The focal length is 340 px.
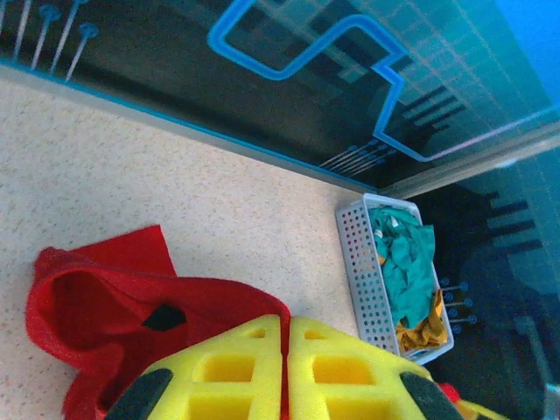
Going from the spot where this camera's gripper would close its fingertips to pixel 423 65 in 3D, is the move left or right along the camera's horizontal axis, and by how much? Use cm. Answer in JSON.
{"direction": "right", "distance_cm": 20.9}

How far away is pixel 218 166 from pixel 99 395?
35.2cm

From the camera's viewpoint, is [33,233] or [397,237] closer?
[33,233]

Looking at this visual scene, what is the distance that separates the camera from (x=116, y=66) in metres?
0.432

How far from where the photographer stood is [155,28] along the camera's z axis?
0.387 metres

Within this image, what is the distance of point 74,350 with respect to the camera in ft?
1.055

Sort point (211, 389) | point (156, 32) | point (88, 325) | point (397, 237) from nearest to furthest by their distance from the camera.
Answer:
point (211, 389) → point (88, 325) → point (156, 32) → point (397, 237)

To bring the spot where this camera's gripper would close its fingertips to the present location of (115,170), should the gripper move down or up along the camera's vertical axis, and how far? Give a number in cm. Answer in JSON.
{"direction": "up", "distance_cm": 8.5}

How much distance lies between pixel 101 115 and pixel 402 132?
1.743ft

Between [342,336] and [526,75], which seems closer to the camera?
[342,336]

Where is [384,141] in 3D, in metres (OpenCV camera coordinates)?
(0.215, -0.140, 0.699)

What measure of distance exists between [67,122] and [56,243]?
152 mm

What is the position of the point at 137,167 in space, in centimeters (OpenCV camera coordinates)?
(-19.3, -5.7, 46.0)

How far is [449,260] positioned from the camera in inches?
32.37

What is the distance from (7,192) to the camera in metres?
0.352

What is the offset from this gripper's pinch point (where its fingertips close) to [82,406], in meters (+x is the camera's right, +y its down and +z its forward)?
(-0.184, 0.148, 0.219)

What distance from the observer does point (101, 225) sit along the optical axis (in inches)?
15.96

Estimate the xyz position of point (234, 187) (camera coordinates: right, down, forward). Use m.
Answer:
(-0.075, -0.036, 0.570)

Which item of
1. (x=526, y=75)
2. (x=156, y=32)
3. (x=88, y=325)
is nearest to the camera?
(x=88, y=325)

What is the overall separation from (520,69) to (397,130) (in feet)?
0.689

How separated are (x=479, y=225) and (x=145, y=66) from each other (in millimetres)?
756

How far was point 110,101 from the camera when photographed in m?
0.470

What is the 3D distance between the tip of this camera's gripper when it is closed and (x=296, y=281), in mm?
518

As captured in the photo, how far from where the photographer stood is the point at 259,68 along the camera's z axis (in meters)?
0.467

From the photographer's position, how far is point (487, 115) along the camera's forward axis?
2.096ft

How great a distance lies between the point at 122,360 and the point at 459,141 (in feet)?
2.399

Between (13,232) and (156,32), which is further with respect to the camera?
(156,32)
